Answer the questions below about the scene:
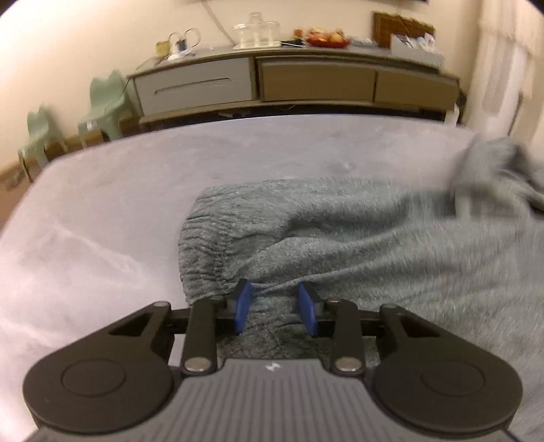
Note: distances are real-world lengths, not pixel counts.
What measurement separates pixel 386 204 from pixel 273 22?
1.321 meters

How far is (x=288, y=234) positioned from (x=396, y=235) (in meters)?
0.073

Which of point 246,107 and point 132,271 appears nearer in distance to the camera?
point 132,271

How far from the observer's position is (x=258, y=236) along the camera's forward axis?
171 millimetres

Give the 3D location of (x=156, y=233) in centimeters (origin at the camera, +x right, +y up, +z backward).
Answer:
(-12.1, -0.1, -23.8)

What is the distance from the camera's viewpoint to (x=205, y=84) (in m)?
1.099

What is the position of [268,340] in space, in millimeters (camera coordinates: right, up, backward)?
(-5, -62, -138)

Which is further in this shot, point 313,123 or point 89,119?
point 89,119

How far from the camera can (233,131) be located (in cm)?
34.3

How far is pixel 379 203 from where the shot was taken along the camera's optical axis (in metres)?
0.174

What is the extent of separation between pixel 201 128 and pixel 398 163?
28.5 centimetres

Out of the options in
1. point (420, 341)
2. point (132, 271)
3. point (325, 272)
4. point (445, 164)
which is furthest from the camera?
point (445, 164)

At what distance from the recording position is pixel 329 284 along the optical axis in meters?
0.149

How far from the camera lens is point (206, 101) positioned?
3.843 feet

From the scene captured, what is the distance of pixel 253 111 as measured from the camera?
1.291 m

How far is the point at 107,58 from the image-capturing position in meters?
1.104

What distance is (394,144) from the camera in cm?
32.5

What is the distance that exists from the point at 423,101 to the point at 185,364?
5.250 feet

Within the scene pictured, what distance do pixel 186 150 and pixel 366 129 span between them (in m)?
0.264

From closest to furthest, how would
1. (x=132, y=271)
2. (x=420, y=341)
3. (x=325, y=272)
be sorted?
1. (x=420, y=341)
2. (x=325, y=272)
3. (x=132, y=271)

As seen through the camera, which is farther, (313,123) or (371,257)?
(313,123)

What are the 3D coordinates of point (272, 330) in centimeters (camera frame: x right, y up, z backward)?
(-0.3, -5.7, -13.9)

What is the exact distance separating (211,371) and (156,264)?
0.183 m
